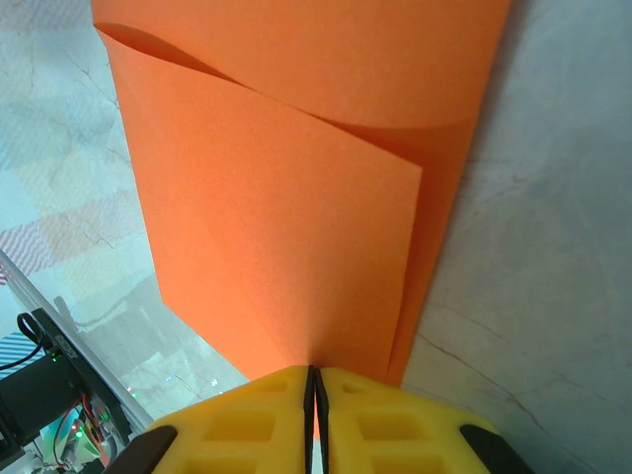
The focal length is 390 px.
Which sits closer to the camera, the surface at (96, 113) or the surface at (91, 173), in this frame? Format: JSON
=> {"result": "surface at (96, 113)"}
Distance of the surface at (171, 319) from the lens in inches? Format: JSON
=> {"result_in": 5.9}
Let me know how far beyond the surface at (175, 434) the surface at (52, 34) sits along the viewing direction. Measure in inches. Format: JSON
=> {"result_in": 2.1}
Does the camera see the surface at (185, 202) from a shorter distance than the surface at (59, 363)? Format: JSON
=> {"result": true}
